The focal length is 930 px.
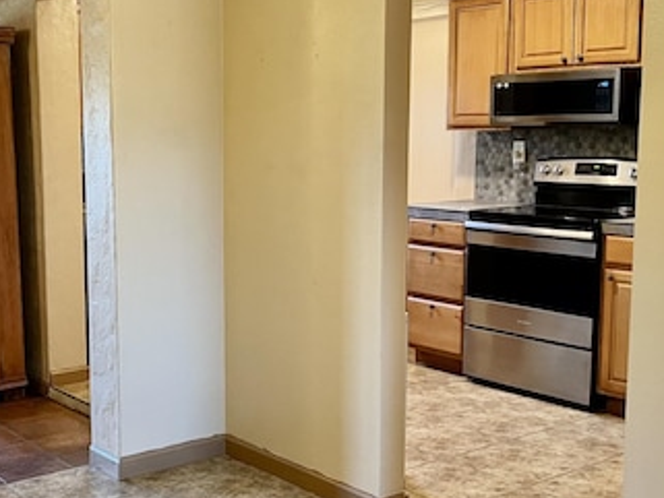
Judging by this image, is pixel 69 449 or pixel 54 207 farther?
pixel 54 207

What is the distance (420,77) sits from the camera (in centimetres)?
615

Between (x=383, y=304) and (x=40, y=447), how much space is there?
1820 millimetres

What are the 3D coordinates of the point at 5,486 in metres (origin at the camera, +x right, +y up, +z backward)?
(-1.29, -0.94, -3.55)

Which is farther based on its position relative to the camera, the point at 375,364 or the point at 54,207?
the point at 54,207

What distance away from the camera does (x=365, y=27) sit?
3208mm

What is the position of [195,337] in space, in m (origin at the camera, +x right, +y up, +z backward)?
(-0.57, -0.37, -3.85)

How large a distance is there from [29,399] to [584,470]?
9.13 feet

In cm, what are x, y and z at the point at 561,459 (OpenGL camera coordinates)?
(95, -89, -407)

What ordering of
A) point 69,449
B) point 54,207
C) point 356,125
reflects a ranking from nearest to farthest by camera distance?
point 356,125, point 69,449, point 54,207

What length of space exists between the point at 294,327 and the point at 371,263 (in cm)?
49

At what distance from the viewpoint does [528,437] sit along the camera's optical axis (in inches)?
172

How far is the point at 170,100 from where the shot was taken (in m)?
3.66

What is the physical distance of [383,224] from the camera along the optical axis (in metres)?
3.23

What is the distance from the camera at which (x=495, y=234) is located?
16.6ft

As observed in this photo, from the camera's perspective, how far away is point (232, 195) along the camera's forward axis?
12.5 feet

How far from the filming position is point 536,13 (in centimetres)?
512

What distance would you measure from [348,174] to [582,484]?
1.56 metres

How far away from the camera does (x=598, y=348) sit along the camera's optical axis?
15.4ft

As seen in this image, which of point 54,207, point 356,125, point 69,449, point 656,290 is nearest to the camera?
point 656,290

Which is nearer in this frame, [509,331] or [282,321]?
[282,321]

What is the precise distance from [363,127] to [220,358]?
49.6 inches

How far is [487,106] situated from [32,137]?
2.55m
